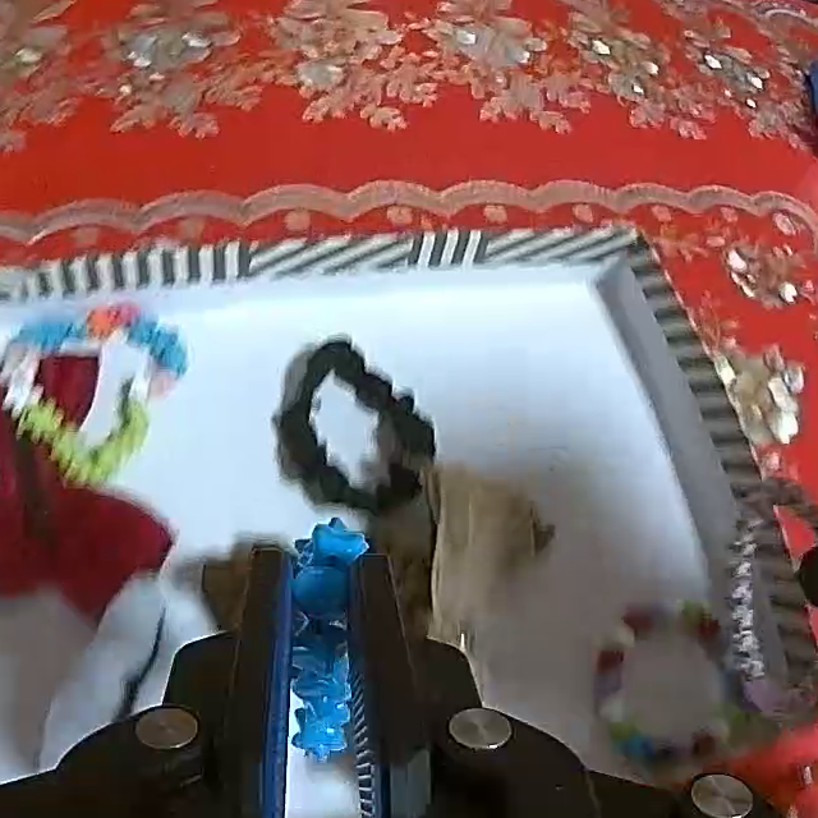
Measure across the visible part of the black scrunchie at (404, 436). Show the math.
True size: about 5.3 cm
Edge pixels: (304, 492), (393, 390)
Apparent size = sqrt((393 - 304)^2 + (492 - 390)^2) = 135 px
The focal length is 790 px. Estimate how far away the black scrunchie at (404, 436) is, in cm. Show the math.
Distance = focal length * true size / apparent size = 790 * 5.3 / 135 = 31.0 cm
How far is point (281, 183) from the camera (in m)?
0.378
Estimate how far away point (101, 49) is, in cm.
42.9
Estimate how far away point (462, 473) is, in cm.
25.9
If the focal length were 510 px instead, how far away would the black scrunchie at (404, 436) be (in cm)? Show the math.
Distance = focal length * true size / apparent size = 510 * 5.3 / 135 = 20.0 cm
